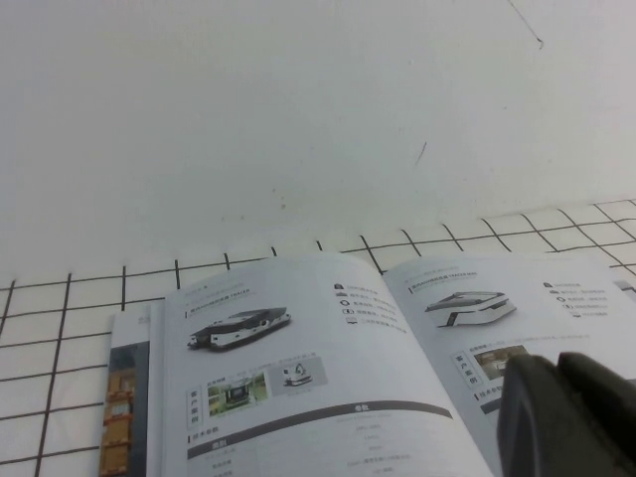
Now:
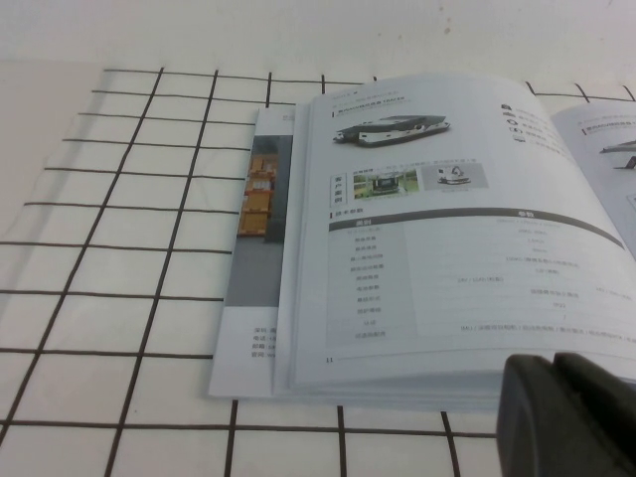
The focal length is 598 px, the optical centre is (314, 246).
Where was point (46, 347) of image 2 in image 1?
out of view
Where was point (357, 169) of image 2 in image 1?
[210, 379]
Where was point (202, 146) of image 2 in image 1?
[58, 371]
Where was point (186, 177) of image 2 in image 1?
[43, 413]
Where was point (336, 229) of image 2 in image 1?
[194, 455]
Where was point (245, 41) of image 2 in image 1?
[95, 244]
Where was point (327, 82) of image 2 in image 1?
[181, 269]
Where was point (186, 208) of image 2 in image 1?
[45, 453]
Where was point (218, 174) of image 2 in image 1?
[76, 403]
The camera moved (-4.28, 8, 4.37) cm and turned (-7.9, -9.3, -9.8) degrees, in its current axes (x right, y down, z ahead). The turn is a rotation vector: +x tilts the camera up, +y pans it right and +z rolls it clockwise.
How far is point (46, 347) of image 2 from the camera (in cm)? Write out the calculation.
Same point in image 1: out of view, so can't triangulate
Depth by eye ≈ 31.2 cm
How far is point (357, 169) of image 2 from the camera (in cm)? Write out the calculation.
Same point in image 1: (210, 379)
Lens distortion: small
Corrected for the turn = (210, 379) rotated by (7.9, 9.3, 9.8) degrees = (295, 283)
Parallax in y = 283 - 169 = 114 px
Pixels from centre = 283 - 246 = 37 px
Depth = (focal length * move down - pixels from centre * move ahead) / parallax = (598 * 8 - 37 * 4.37) / 114 = (4784 - 161.69) / 114 = 4622.31 / 114 = 40.5 cm
